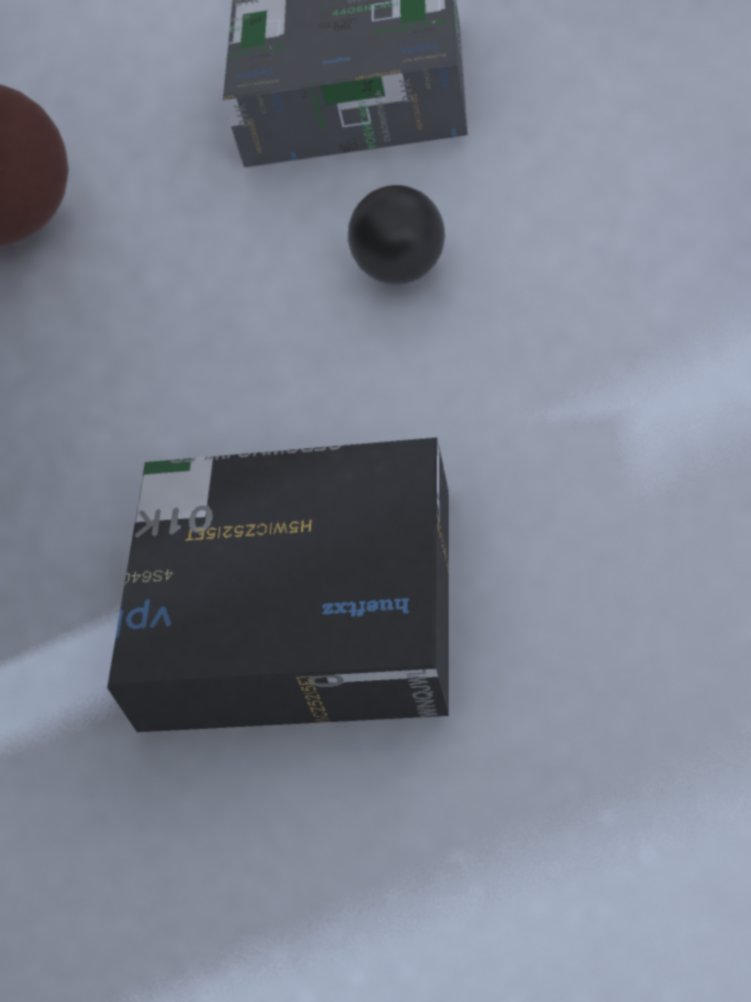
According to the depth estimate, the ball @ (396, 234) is 42.9cm from the camera.
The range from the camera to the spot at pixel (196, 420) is 43.4cm.
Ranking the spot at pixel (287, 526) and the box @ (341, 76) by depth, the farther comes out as the box @ (341, 76).
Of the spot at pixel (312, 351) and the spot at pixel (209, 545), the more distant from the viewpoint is the spot at pixel (312, 351).
